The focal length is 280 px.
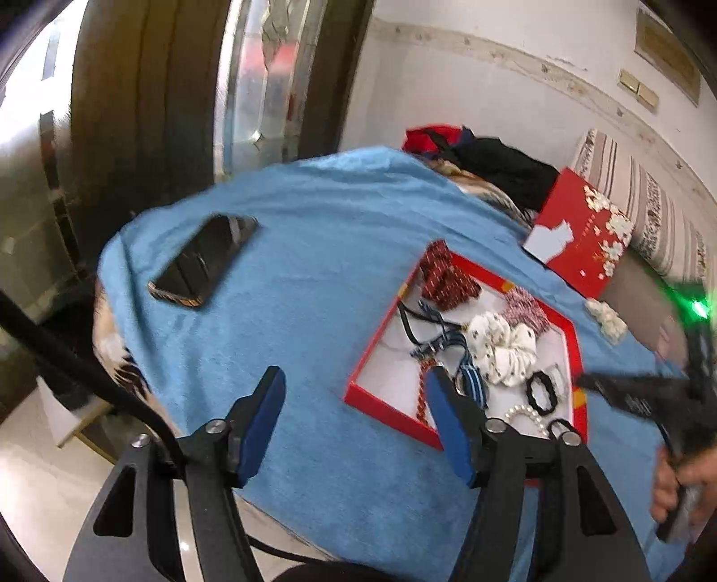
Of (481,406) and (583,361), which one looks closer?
(481,406)

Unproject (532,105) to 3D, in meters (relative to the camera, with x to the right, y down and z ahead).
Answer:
(0.588, -0.649, 0.602)

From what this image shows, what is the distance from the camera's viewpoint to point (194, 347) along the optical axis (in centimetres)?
21.8

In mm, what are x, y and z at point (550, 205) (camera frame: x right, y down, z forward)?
(434, -213, 479)

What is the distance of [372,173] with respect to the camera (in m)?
0.58

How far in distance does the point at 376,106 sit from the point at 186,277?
42.77 inches

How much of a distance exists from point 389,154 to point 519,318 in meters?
0.54

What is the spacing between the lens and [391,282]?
33.3 cm

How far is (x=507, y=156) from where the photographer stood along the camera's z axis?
2.175 feet

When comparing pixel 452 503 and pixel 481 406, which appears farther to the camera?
pixel 481 406

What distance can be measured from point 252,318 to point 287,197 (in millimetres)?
258

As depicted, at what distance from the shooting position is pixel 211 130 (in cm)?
59.3

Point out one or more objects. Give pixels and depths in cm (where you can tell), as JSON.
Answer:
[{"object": "small white scrunchie", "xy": [607, 318]}, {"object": "black phone", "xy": [204, 260], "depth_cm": 28.0}, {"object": "dark red bow", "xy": [448, 278], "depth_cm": 30.4}, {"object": "red flowered lid", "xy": [583, 233], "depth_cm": 45.3}, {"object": "pink patterned scrunchie", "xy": [527, 309], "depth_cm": 29.8}, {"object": "white dotted scrunchie", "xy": [502, 345], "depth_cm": 26.2}]

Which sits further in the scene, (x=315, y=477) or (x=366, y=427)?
(x=366, y=427)

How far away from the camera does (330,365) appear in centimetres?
23.6

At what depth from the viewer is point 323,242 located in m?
0.36

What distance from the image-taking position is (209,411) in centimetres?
18.6

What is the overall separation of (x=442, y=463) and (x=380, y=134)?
1.18m
